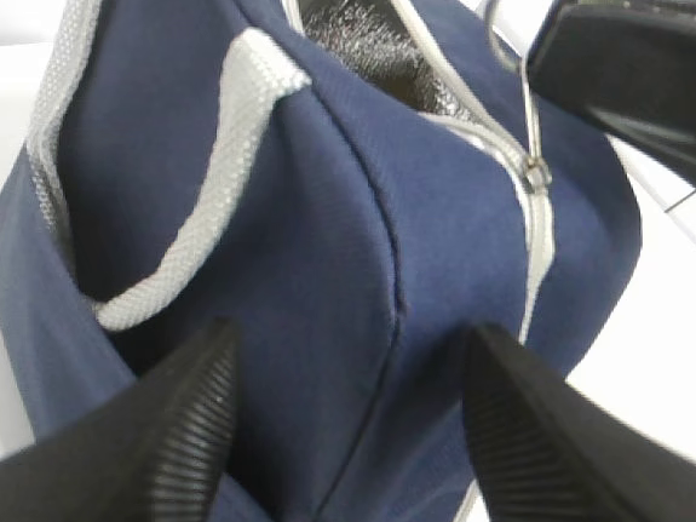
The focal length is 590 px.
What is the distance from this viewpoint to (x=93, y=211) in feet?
0.591

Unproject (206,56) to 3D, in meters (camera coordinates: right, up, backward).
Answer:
(-0.032, 0.046, -0.132)

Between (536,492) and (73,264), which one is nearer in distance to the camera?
(536,492)

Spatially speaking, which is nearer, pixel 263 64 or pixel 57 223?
pixel 263 64

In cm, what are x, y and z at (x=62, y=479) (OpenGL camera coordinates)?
(-3.0, -2.3, -6.4)

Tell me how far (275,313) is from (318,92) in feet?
0.164

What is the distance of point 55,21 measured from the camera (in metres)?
0.411

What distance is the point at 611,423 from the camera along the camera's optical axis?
0.273 ft

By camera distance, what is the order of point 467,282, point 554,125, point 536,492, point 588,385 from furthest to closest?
point 588,385, point 554,125, point 467,282, point 536,492

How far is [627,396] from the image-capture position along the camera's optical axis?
495mm

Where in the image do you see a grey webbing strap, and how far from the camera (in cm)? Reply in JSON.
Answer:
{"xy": [205, 205], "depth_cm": 13.3}

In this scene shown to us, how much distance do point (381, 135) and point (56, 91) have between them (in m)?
0.112

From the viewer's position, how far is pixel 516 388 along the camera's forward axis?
0.093 metres

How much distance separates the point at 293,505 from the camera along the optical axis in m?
0.139

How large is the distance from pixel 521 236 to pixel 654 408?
447mm

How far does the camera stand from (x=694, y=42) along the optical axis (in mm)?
123

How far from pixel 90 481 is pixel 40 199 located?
14.7 cm

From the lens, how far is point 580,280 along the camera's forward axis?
150mm
